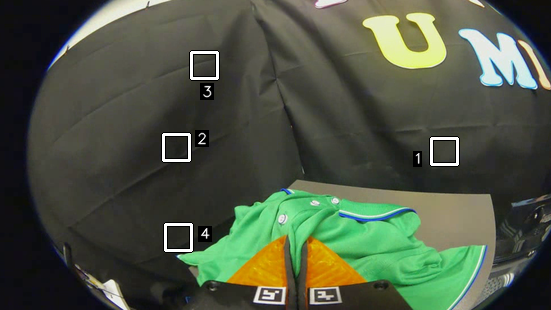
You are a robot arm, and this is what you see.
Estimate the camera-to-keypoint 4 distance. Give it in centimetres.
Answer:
~56.7 centimeters
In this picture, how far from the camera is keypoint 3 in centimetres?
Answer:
~60.4 centimeters
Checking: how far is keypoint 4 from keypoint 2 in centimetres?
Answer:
~38.3 centimeters
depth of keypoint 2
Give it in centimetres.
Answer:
~57.5 centimeters
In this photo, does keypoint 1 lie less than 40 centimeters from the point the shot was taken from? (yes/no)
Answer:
no
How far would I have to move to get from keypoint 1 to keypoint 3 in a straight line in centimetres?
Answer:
~102.3 centimeters
